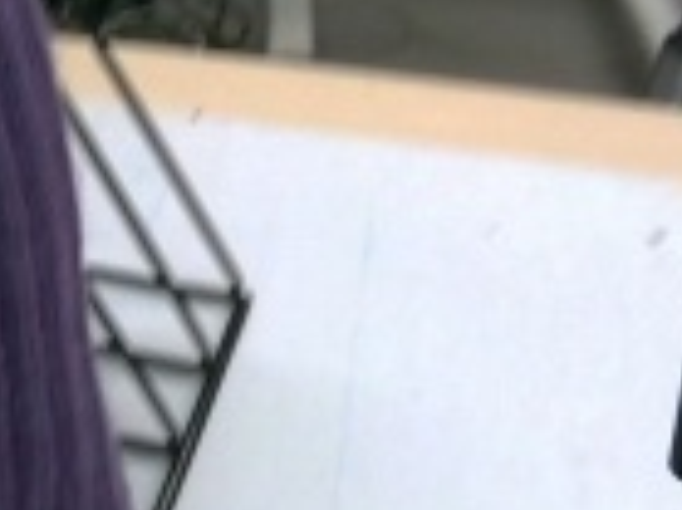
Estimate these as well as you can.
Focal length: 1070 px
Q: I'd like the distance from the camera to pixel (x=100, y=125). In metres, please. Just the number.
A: 0.396
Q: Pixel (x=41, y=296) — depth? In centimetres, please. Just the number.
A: 15.0
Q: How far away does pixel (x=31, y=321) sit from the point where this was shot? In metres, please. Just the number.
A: 0.150
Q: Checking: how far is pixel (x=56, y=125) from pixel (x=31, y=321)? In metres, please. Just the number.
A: 0.029
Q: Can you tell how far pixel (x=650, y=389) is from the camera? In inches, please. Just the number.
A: 12.7
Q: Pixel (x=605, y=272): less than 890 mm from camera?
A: yes
